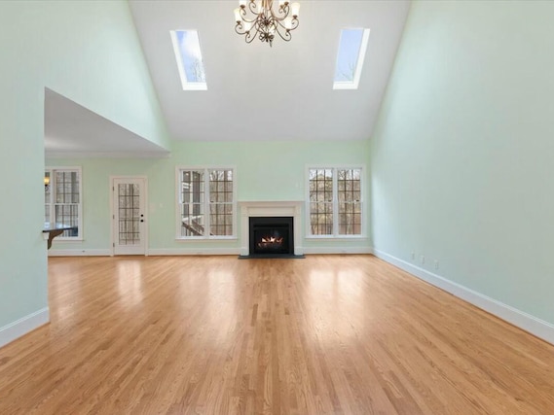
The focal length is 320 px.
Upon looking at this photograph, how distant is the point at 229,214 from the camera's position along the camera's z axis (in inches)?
317

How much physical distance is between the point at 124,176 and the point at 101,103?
3778 mm

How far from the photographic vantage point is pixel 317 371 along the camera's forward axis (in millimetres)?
2305

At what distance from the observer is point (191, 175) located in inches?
316

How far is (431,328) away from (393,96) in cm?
474

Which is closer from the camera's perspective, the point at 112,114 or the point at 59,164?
the point at 112,114

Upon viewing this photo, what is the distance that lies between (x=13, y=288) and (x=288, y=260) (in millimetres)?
5025

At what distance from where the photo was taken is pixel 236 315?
3515 millimetres

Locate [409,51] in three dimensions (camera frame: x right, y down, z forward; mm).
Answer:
(2300, -2727, 5684)

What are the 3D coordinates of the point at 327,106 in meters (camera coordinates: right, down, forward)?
(1.12, -2.24, 7.20)

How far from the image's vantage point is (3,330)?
2735 mm

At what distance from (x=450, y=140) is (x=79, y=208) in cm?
798

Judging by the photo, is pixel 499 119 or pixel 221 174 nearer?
pixel 499 119

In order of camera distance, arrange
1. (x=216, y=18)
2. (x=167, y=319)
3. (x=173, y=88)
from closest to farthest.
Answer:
(x=167, y=319) → (x=216, y=18) → (x=173, y=88)

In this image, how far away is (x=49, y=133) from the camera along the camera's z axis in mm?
5573

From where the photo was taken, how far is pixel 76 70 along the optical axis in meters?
3.79

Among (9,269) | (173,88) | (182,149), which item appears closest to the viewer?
(9,269)

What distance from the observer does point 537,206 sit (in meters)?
3.01

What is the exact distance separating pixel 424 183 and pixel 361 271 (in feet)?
6.23

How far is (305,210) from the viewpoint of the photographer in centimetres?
800

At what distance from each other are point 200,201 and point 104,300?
4.16m

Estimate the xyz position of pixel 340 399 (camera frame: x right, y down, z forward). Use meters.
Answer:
(0.38, 1.17, 1.97)

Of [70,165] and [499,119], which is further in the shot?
[70,165]
